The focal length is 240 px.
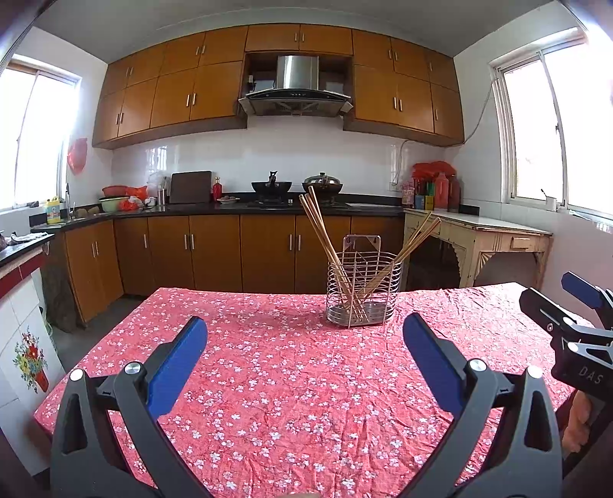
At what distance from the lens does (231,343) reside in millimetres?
364

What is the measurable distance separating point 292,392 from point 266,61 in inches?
89.09

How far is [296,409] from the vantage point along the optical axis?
0.782 ft

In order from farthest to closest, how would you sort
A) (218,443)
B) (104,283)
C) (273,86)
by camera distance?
(273,86) > (104,283) > (218,443)

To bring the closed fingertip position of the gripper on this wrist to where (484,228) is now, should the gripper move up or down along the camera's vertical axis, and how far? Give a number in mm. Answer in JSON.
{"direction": "up", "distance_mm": 120}

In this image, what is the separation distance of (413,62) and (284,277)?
2171 millimetres

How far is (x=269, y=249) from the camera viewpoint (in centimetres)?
157.3

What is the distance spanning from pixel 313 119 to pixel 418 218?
1286 mm

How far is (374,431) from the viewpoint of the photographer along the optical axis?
0.20 metres

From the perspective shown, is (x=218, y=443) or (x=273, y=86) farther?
(x=273, y=86)

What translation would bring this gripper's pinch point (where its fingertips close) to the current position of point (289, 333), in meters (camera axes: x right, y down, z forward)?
(-0.030, 0.119, 0.280)

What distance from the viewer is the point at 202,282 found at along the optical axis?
5.254ft

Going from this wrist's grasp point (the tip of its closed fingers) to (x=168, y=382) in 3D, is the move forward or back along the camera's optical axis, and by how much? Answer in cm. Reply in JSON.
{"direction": "back", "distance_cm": 6.3}

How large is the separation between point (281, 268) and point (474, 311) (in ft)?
4.23

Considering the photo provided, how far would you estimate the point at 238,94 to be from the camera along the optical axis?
1.48 meters

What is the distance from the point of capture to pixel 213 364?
30.6 cm

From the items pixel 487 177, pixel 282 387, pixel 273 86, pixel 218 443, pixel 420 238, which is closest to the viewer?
pixel 218 443

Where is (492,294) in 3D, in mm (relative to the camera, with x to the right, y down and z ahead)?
(578, 140, 554)

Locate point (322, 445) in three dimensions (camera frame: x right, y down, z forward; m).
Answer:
(0.017, 0.208, 0.186)

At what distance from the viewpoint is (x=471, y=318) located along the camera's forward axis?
0.43 metres

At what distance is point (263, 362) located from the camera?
325 mm

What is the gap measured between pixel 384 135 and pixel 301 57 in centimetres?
103.8

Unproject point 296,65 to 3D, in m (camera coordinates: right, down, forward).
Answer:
(-0.077, -1.480, 1.484)

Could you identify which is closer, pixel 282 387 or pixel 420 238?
pixel 282 387

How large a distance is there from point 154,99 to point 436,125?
8.022 ft

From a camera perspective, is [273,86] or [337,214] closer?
[337,214]

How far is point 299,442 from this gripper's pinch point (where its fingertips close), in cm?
18.1
